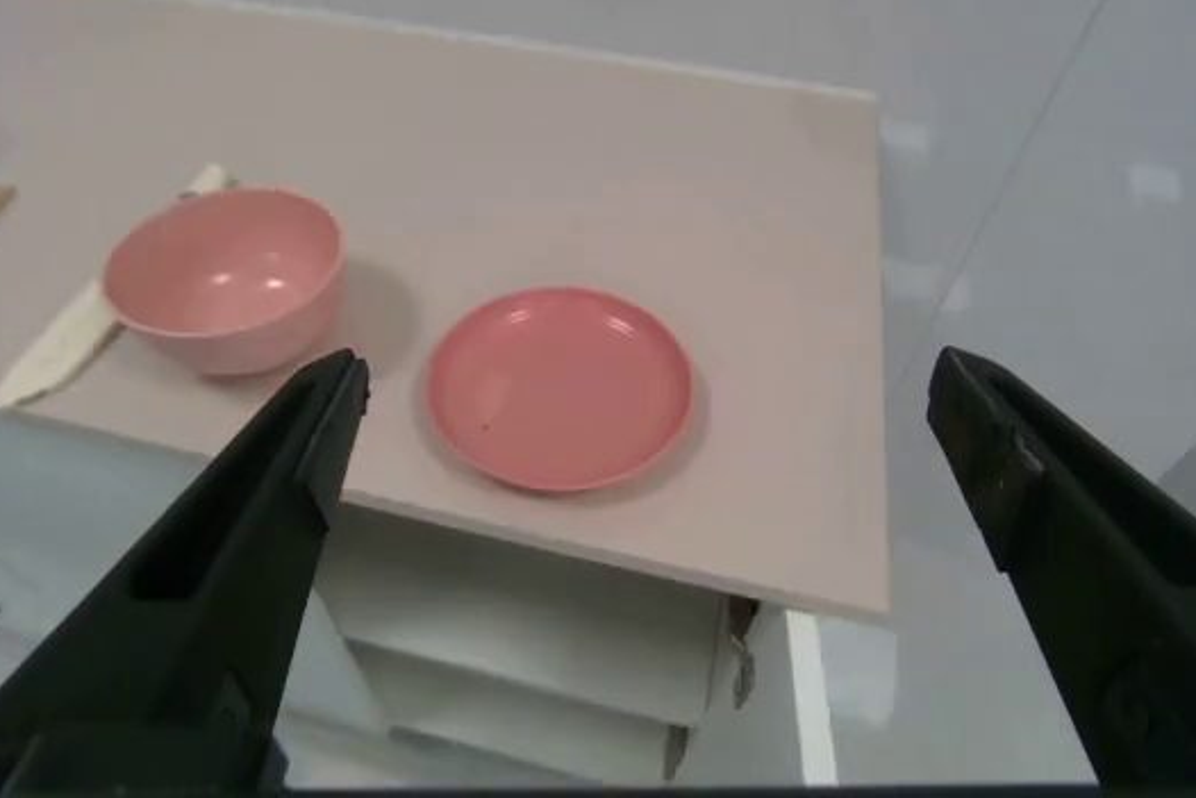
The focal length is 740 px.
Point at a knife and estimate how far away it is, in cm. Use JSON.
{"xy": [57, 362], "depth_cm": 49.2}
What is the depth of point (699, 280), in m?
0.564
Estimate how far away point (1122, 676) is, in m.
0.077
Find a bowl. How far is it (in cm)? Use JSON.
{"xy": [223, 276], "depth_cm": 52.8}
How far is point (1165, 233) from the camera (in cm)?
83.2
